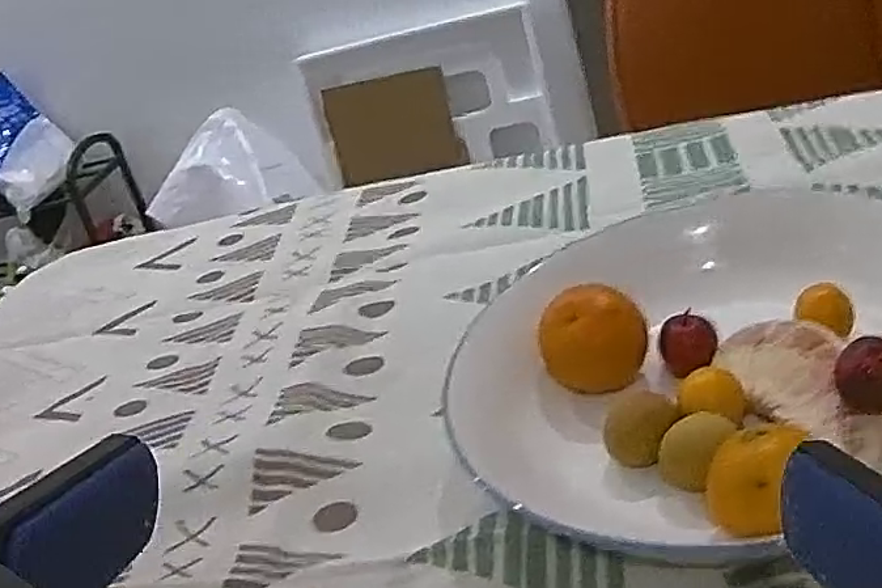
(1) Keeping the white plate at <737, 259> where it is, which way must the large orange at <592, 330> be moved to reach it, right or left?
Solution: right
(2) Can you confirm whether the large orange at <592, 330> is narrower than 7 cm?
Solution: yes
